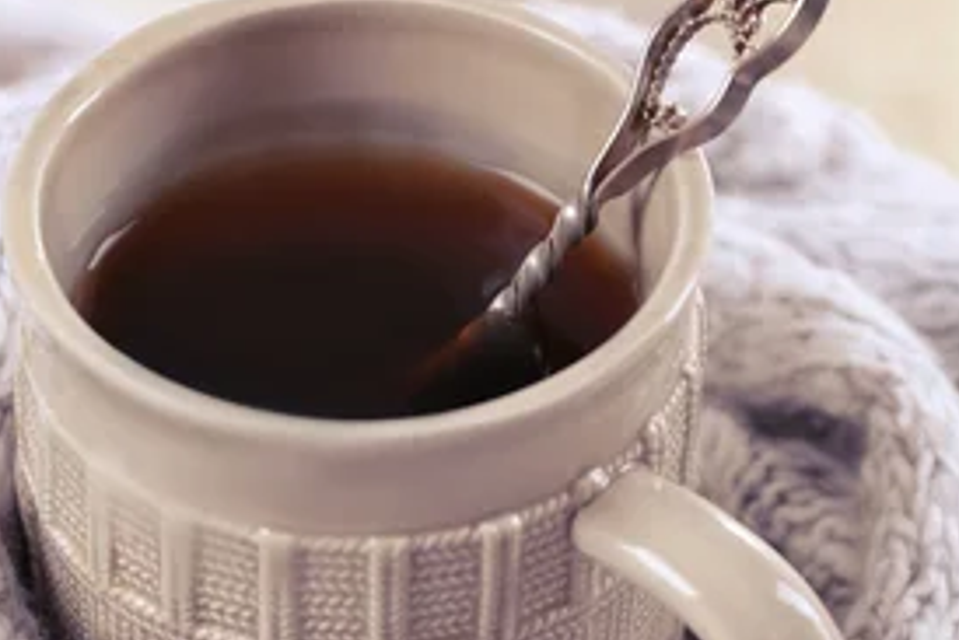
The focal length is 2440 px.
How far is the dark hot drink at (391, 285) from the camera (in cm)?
48.3
